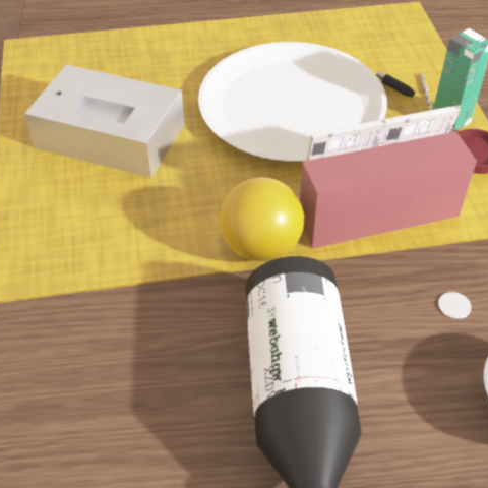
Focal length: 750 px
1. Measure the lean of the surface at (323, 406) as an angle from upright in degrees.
77
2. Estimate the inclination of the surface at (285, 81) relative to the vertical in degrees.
90
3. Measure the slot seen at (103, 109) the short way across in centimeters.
2.4
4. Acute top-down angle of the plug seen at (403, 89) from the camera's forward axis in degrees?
44
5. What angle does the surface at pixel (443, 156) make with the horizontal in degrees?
0
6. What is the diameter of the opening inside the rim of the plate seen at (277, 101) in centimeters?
17.4
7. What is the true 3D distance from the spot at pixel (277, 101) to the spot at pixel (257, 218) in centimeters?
21.7
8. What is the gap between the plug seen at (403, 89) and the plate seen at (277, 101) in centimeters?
1.0
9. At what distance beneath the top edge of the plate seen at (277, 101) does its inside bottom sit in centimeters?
1.0
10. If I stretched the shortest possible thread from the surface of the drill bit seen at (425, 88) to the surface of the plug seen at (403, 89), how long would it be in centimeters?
1.1
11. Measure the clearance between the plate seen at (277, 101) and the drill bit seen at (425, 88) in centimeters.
4.4
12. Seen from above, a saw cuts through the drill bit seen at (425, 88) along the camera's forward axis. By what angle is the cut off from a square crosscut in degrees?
88
